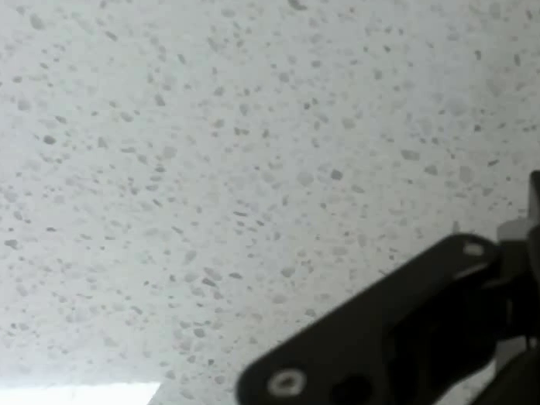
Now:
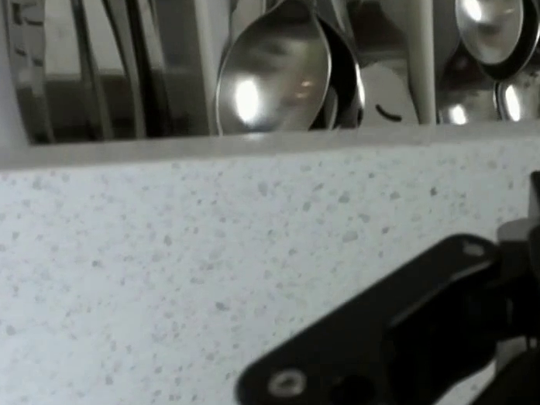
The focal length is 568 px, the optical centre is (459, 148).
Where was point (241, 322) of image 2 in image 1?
[320, 32]
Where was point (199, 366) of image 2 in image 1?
[268, 93]
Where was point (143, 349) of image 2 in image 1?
[198, 64]
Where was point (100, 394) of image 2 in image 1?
[148, 123]
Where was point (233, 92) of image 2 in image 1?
out of view
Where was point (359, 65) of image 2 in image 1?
out of view
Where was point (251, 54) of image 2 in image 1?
out of view
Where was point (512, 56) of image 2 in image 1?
out of view
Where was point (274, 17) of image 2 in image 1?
out of view
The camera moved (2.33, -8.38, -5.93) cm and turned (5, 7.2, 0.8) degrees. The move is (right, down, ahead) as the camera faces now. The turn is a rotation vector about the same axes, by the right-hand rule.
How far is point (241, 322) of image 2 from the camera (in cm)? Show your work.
Match in image 1: (320, 32)
Lens distortion: small
With the camera's turn undone = (320, 32) rotated by (-5, -7.2, -0.8) degrees = (243, 82)
Disparity in y = 82 - 322 = -240 px
Pixels from centre = 82 - 148 = -66 px
Depth = (focal length * move down - pixels from centre * move ahead) / disparity = (568 * (-8.38) - (-66) * (-5.93)) / (-240) = (-4759.84 - 391.38) / (-240) = -5151.22 / (-240) = 21.5 cm
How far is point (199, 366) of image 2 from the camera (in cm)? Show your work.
Match in image 1: (268, 93)
Lens distortion: small
With the camera's turn undone = (268, 93) rotated by (-5, -7.2, -0.8) degrees = (185, 145)
Disparity in y = 145 - 366 = -221 px
Pixels from centre = 145 - 148 = -3 px
Depth = (focal length * move down - pixels from centre * move ahead) / disparity = (568 * (-8.38) - (-3) * (-5.93)) / (-221) = (-4759.84 - 17.79) / (-221) = -4777.63 / (-221) = 21.6 cm
